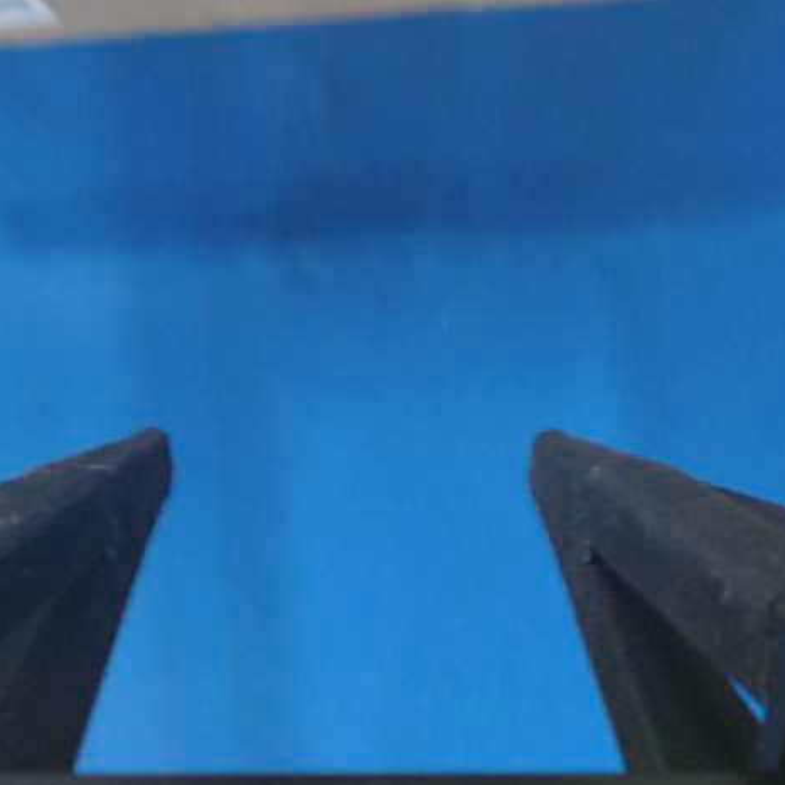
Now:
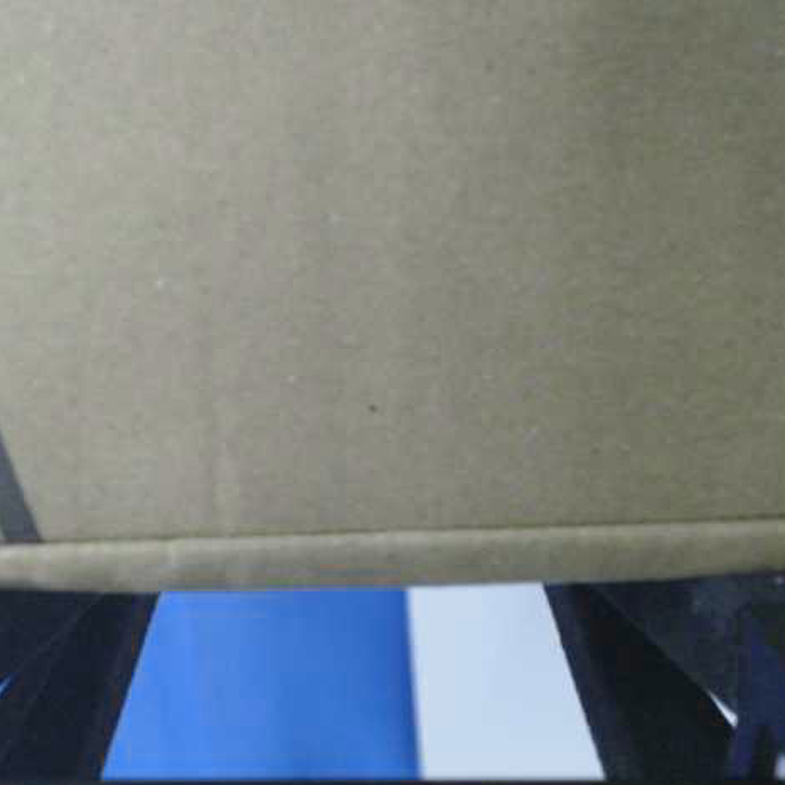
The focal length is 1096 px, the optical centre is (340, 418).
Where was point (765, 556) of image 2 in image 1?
moved
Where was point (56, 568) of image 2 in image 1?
moved
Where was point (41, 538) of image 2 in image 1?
moved
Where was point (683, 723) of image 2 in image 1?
on the gripper
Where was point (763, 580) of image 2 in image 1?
on the gripper
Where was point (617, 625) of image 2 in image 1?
on the gripper
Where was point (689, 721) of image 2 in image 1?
on the gripper
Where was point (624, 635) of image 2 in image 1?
on the gripper
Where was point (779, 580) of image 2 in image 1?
on the gripper
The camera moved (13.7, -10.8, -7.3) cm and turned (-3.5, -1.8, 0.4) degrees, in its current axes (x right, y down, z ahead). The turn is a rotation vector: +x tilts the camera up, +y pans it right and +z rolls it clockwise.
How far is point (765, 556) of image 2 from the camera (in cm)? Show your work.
Match in image 1: it moved, so can't triangulate
Depth by eye ≈ 9.4 cm
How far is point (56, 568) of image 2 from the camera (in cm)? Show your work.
Match in image 1: it moved, so can't triangulate
Depth by eye ≈ 9.6 cm
